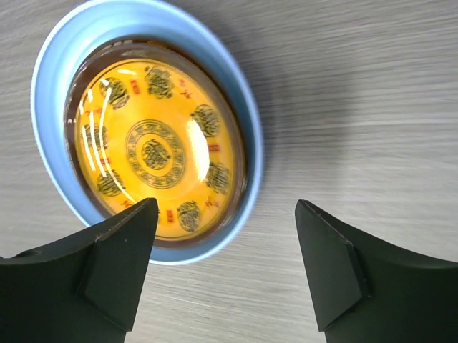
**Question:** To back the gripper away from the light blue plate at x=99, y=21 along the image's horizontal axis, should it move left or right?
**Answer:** Right

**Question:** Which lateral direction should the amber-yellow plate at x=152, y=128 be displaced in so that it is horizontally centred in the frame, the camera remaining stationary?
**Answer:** Right

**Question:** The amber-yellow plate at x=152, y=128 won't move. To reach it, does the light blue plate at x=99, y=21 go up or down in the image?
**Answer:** Down

